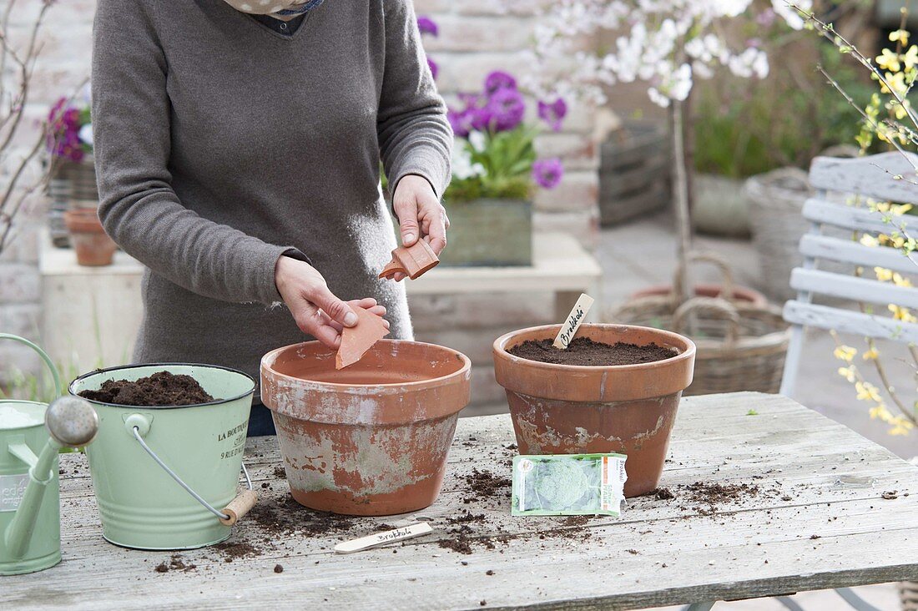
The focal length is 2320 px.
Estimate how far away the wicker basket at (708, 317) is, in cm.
475.0
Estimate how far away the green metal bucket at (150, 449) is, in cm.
264.2
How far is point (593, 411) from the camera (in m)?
2.789
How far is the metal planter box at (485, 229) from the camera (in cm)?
461.0
